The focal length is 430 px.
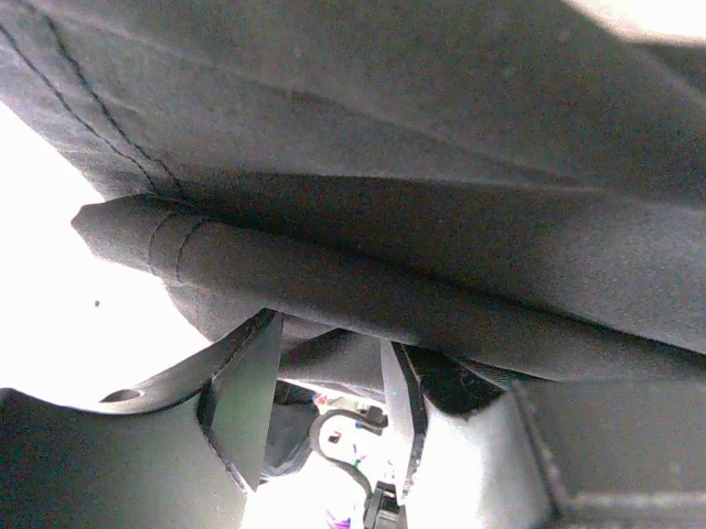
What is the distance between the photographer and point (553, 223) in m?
0.09

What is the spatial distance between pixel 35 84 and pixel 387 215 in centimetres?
9.2

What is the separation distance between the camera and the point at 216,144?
0.350 feet

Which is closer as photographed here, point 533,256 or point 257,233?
point 533,256

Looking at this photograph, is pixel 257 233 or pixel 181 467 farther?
pixel 257 233

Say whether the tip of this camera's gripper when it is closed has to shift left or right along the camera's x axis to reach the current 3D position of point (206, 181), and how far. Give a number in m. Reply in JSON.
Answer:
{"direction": "left", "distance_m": 0.033}

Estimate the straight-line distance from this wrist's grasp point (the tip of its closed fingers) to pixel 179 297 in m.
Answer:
0.06

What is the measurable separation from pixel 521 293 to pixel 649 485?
0.277ft

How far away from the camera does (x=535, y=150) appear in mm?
81

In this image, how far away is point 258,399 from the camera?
113 mm

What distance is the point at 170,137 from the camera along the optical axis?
0.11 metres

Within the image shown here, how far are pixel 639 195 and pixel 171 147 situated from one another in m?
0.11

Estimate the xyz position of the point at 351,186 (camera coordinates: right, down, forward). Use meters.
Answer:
(0.002, -0.020, 0.103)

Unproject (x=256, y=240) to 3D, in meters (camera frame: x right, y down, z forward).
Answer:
(-0.025, -0.008, 0.121)

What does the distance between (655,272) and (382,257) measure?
6.2cm

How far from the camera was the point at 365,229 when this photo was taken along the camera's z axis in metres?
0.11

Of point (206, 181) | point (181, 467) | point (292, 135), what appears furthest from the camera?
point (206, 181)

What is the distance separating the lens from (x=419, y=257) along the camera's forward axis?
0.11 metres

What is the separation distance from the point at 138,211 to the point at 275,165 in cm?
4.9

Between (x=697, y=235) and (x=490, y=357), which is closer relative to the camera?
(x=697, y=235)

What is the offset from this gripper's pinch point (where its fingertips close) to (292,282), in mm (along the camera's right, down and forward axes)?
(-9, -13, -33)

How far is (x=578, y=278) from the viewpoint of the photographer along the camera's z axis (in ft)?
0.33

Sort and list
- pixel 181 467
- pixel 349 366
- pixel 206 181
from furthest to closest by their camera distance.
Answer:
1. pixel 349 366
2. pixel 206 181
3. pixel 181 467

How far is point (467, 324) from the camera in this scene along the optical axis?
0.360 feet

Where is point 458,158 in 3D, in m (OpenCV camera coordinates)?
(0.023, -0.022, 0.087)
